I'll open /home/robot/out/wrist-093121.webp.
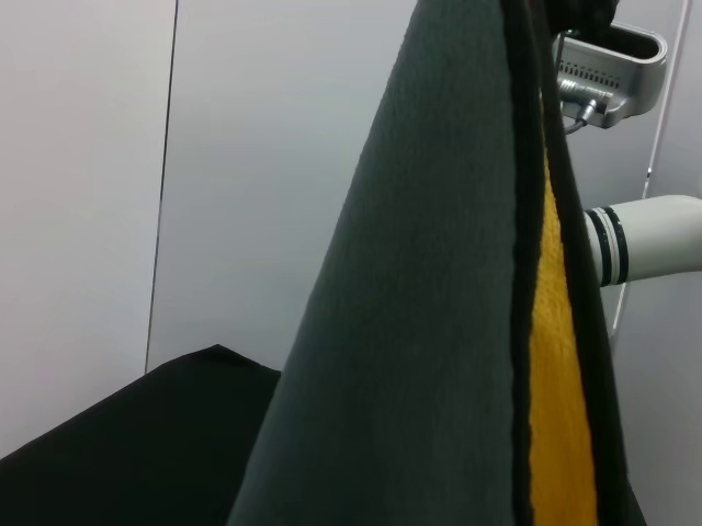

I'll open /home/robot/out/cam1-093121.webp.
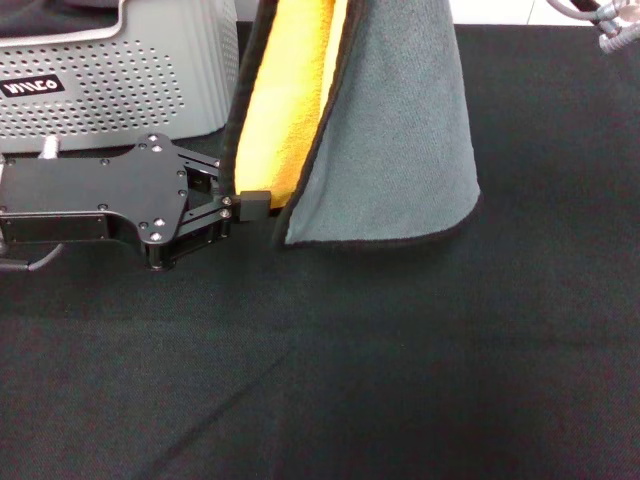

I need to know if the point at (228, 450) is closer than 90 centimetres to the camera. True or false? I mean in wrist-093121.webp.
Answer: true
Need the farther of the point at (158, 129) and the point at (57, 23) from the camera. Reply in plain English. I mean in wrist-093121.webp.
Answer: For the point at (158, 129) versus the point at (57, 23), the deeper object is the point at (158, 129).
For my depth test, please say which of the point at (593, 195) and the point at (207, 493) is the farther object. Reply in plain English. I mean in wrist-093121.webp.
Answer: Looking at the point at (593, 195) and the point at (207, 493), the one further back is the point at (593, 195).
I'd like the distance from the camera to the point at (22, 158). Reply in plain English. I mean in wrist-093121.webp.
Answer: Seen from the camera, the point at (22, 158) lies at a depth of 60.1 centimetres.
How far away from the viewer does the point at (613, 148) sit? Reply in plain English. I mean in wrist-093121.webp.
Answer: The distance from the camera to the point at (613, 148) is 138.5 centimetres.
